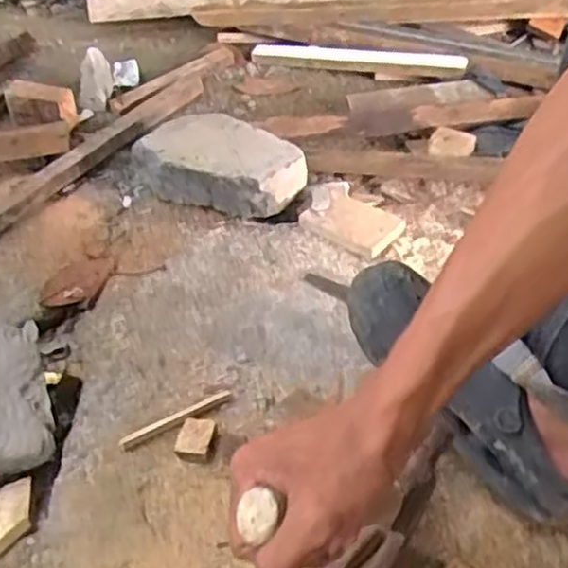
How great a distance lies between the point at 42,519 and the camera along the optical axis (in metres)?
0.688

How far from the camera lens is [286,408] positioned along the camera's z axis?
2.281 ft

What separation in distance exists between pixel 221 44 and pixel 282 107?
200mm

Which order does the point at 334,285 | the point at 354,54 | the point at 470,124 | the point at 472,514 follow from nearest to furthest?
the point at 472,514, the point at 334,285, the point at 470,124, the point at 354,54

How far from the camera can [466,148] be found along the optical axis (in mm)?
1019

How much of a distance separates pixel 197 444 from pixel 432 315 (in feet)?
1.218

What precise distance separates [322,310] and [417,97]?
0.441 m

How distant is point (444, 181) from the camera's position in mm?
1011

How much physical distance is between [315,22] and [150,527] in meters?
0.884

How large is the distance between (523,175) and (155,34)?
1.087m

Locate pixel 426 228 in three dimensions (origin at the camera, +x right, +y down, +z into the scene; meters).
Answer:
(0.181, -0.071, 0.944)

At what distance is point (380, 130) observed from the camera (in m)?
1.056

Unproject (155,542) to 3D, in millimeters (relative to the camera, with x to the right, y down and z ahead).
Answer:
(-110, 220, 650)

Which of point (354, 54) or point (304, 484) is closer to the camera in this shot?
point (304, 484)

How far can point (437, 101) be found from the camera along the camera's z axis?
1097 mm

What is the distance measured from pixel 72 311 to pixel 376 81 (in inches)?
24.99

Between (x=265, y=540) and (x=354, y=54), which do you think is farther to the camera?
(x=354, y=54)

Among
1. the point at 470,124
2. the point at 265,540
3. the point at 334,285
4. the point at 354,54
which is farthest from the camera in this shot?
the point at 354,54

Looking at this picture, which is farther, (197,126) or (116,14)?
(116,14)

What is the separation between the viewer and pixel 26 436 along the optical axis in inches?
27.08

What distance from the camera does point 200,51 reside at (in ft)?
4.153

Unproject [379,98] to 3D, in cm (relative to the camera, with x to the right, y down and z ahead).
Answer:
(14.5, -28.1, 111.1)

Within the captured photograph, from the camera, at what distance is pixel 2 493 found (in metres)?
0.696
